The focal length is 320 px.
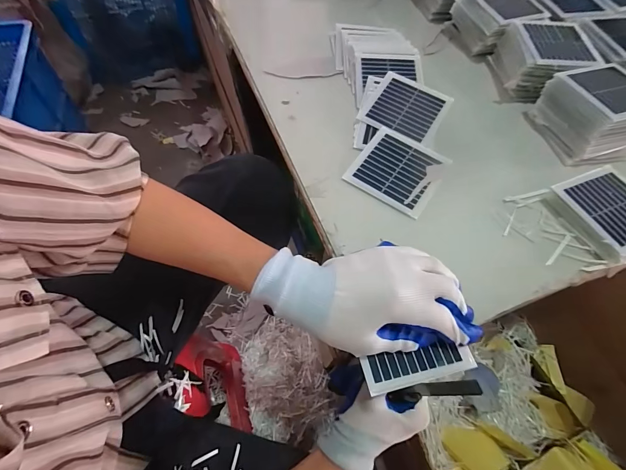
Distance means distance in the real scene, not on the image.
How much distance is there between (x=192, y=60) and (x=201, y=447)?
1.80 metres

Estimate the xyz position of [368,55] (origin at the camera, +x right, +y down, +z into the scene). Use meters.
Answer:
(0.080, -0.260, 0.468)

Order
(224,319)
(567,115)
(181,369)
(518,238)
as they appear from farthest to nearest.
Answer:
(224,319) > (181,369) > (567,115) > (518,238)

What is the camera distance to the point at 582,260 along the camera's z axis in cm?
33.7

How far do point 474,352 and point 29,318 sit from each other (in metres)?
0.81

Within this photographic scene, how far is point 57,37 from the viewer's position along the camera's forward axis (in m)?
1.23

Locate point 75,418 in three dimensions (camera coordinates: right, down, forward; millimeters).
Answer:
(-164, 126, 223)

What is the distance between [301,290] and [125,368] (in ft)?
0.78

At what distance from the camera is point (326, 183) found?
368 millimetres

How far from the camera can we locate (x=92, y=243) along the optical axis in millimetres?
254

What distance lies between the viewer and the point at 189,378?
0.51 metres

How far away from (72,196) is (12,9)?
134.9 cm

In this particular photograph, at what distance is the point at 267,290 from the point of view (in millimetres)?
255

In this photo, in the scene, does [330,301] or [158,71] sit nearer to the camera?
[330,301]

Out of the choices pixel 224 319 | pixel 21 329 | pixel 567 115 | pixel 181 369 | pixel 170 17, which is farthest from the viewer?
pixel 170 17

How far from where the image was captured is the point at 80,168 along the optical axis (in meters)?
0.25

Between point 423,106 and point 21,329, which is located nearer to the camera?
point 21,329

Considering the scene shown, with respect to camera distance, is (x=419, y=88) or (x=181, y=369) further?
(x=181, y=369)

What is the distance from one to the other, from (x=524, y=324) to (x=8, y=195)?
1.07 metres

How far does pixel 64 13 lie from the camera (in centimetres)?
143.8

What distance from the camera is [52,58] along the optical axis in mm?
1247

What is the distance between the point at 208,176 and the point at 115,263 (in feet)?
0.46

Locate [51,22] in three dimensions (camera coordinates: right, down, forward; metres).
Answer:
(-0.949, -0.772, 1.171)
